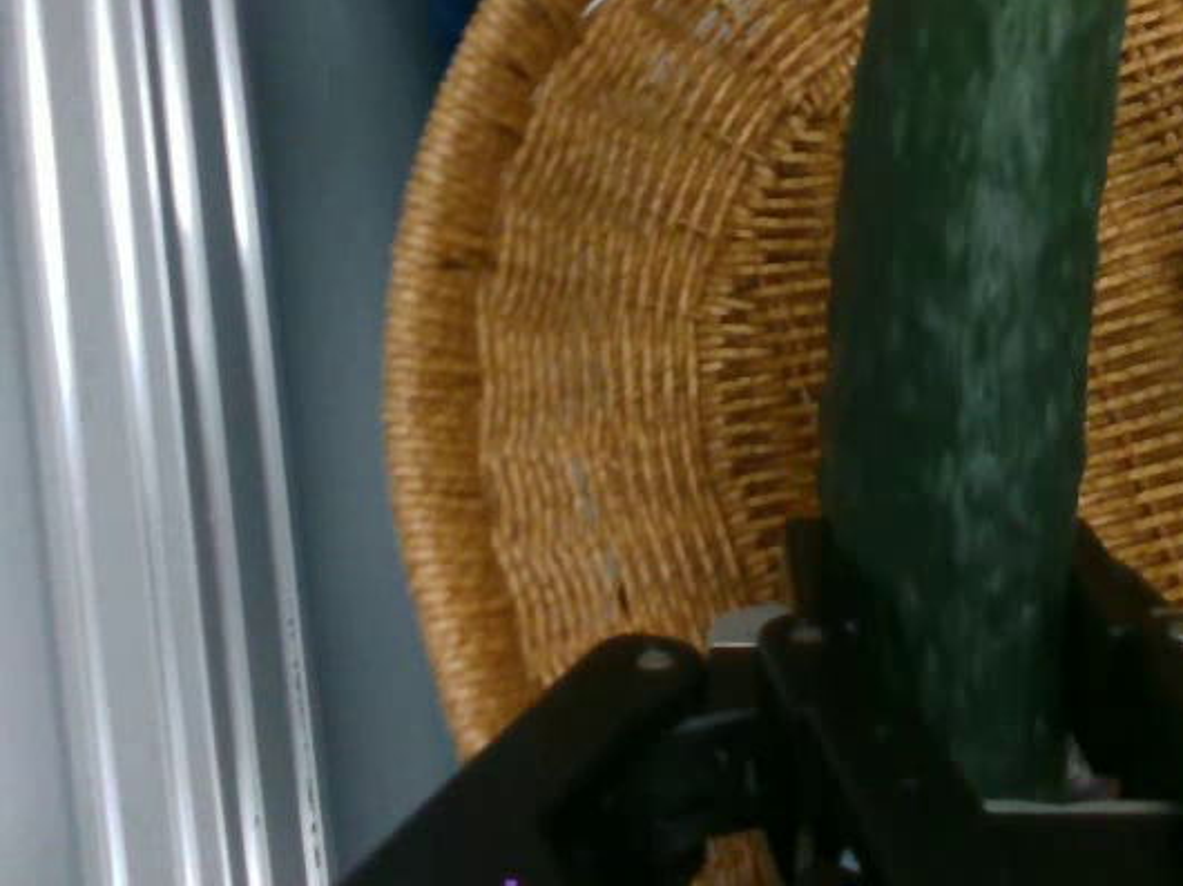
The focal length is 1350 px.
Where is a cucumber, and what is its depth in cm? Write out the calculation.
Location: (985, 88)
Edge pixels: (833, 287), (1089, 308)
Apparent size = sqrt((1089 - 833)^2 + (308 - 287)^2) = 257 px
True size: about 2.9 cm
Distance = focal length * true size / apparent size = 1350 * 2.9 / 257 = 15.2 cm
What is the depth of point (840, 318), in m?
0.157
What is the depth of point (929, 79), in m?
0.145
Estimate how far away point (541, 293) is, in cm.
29.1
